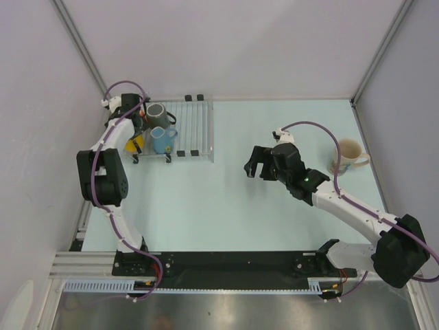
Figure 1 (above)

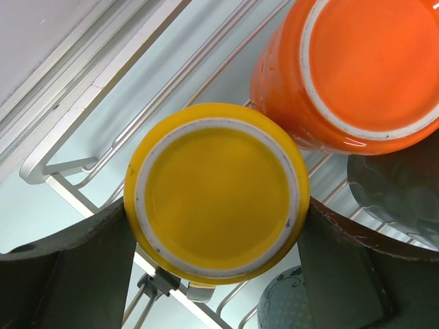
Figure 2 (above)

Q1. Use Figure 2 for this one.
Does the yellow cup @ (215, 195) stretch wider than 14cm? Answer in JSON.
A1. {"result": false}

